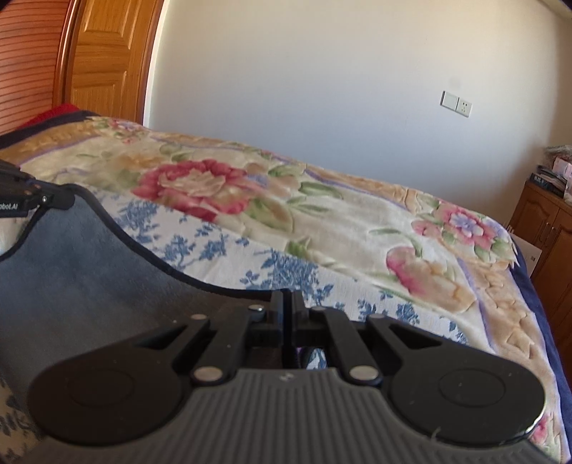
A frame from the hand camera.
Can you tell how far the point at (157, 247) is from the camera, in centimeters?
~26.8 centimeters.
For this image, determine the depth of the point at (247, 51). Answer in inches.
~48.0 inches.
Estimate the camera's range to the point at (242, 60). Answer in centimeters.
~125.0 centimeters.
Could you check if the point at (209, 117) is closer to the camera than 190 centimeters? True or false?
True.
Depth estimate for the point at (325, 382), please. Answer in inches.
~2.1 inches.
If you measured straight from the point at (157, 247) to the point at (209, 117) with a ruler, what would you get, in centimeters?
~143.5 centimeters.
